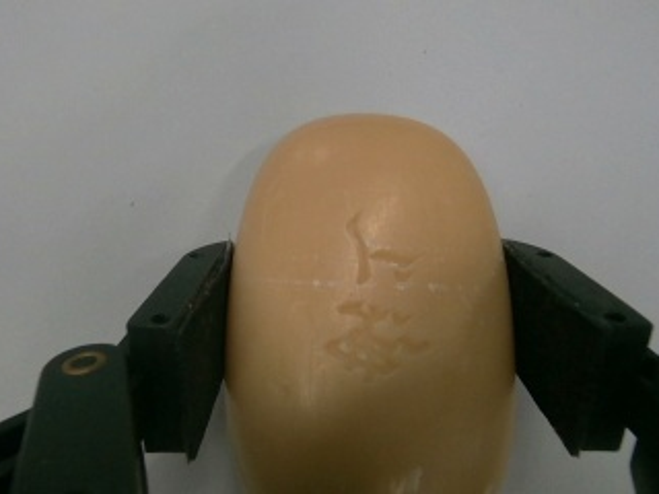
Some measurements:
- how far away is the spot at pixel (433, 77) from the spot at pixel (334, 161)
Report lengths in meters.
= 0.061
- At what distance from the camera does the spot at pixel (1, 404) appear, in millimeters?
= 98
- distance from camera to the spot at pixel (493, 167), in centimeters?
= 12.0
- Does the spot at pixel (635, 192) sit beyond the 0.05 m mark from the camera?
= yes
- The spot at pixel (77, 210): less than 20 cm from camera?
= yes
